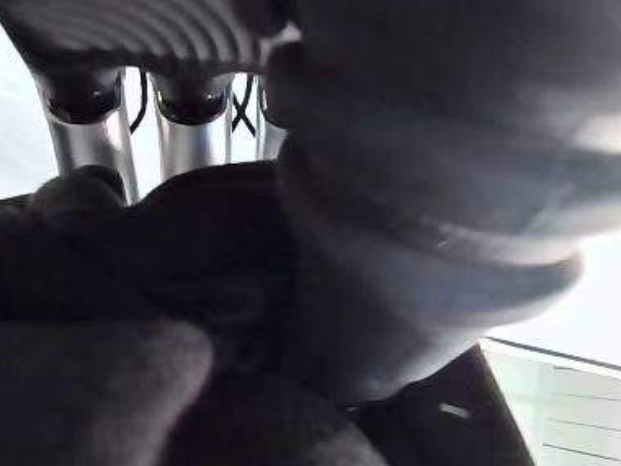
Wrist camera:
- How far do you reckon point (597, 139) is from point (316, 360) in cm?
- I'd say 4.4 cm.
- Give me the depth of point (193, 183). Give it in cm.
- Approximately 8.1 cm.
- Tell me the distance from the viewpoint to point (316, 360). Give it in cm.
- 7.1 cm or so.
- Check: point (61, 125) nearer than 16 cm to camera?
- yes
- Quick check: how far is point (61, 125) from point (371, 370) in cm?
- Close to 9.7 cm.
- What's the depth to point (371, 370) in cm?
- Somewhere near 6.9 cm.
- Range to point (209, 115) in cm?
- About 12.3 cm.
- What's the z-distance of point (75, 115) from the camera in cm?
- The depth is 11.5 cm.
